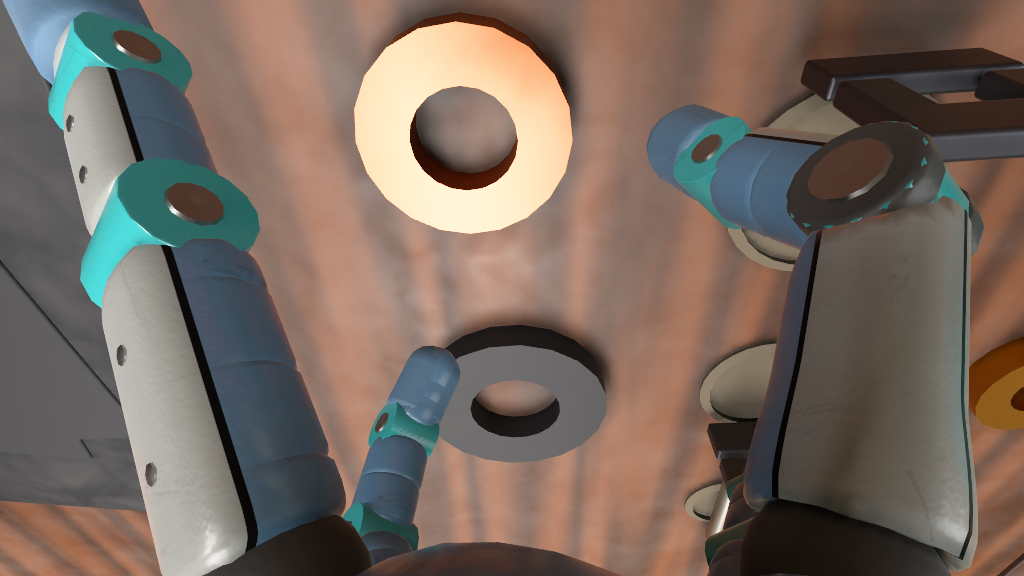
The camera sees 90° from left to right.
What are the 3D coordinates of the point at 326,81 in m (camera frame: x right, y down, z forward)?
(-0.083, -0.092, 0.230)

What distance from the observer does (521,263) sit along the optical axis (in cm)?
29.1

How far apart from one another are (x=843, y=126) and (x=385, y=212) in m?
0.225

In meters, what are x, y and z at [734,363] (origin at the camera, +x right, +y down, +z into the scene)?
(0.143, 0.049, 0.332)

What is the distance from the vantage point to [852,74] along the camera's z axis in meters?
0.193

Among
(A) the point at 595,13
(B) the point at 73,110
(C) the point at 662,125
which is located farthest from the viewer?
(A) the point at 595,13

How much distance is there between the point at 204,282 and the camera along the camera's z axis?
0.053 metres

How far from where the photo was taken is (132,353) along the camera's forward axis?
50 millimetres

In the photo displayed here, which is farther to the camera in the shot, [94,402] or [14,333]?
[94,402]

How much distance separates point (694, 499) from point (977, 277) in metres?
0.258

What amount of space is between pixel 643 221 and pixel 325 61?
0.561 feet

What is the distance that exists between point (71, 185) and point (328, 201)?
0.377 ft

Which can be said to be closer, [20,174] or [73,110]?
[73,110]

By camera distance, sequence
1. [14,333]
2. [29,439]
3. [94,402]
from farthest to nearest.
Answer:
[29,439], [94,402], [14,333]

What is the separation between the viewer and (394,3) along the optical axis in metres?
0.210

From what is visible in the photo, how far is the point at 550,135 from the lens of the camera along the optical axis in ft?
0.740

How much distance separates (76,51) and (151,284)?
3.7 centimetres

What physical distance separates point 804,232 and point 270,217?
0.269m

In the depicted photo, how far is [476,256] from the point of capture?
288mm

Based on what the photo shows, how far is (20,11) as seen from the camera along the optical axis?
0.068 m

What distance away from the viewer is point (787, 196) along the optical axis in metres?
0.064

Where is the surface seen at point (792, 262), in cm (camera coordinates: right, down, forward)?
(15.5, -1.4, 28.4)
